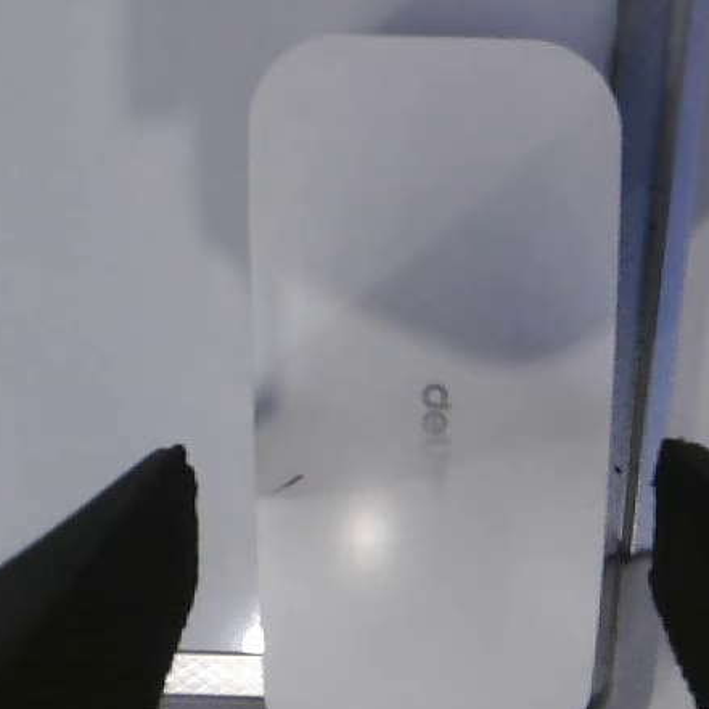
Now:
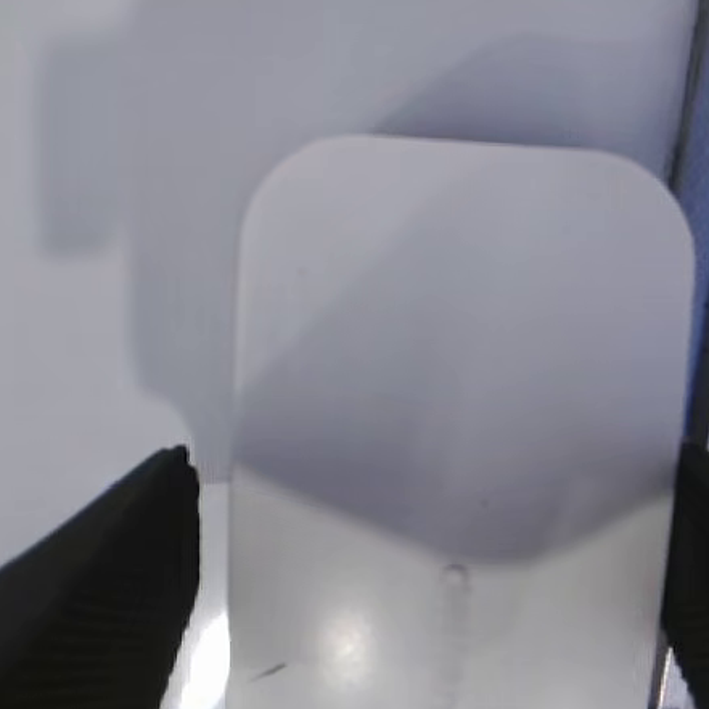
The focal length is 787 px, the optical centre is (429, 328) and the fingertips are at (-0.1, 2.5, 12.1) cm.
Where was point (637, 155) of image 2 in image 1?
[575, 46]
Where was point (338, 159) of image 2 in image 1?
[328, 54]
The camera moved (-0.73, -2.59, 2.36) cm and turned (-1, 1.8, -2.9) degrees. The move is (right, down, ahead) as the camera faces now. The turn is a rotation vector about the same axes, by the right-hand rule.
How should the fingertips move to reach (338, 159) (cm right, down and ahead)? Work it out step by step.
Same point in image 1: (328, 54)
Lens distortion: small
Corrected for the turn = (328, 54) rotated by (1, -1.8, 2.9) degrees = (317, 32)
Parallax in y = 32 - 159 = -127 px
Pixels from centre = 32 - 328 = -296 px
Depth = (focal length × move down - pixels from centre × move ahead) / parallax = (787 × (-2.59) - (-296) × 2.36) / (-127) = (-2038.33 - (-698.56)) / (-127) = -1339.77 / (-127) = 10.5 cm
Right of the camera = (x - centre x) × depth / focal length = (338 - 429) × 10.5 / 787 = -1.2 cm
Down from the camera = (y - centre y) × depth / focal length = (159 - 328) × 10.5 / 787 = -2.3 cm
From the fingertips = (right, down, depth) - fingertips = (-1.2, -2.3, 10.5) - (-0.1, 2.5, 12.1) = (-1.1, -4.8, -1.6) cm
Is that point where the fingertips would close? no
